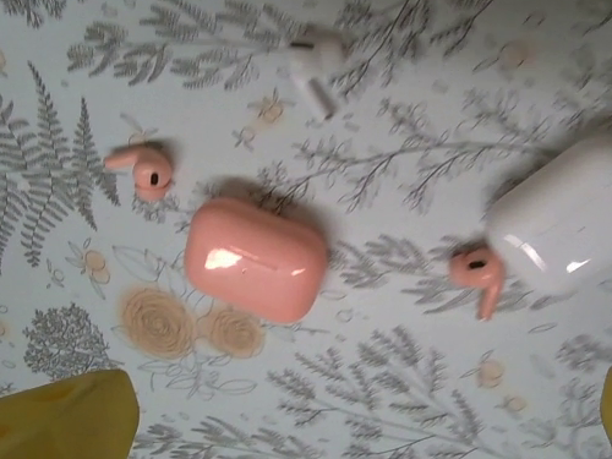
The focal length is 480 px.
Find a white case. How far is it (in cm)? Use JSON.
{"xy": [586, 213], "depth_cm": 16.4}
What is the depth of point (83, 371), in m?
0.25
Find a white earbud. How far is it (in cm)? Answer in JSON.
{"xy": [315, 66], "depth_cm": 17.7}
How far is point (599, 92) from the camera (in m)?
0.17
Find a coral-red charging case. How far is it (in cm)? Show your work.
Pixel: (256, 258)
Opposite edges: (189, 235), (320, 285)
Size in the image = sqrt((320 - 189)^2 + (285 - 235)^2) = 140 px
True size ≈ 5.8 cm
Distance from the camera = focal length * true size / size in the image = 480 * 5.8 / 140 = 19.9 cm
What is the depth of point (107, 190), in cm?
21.9
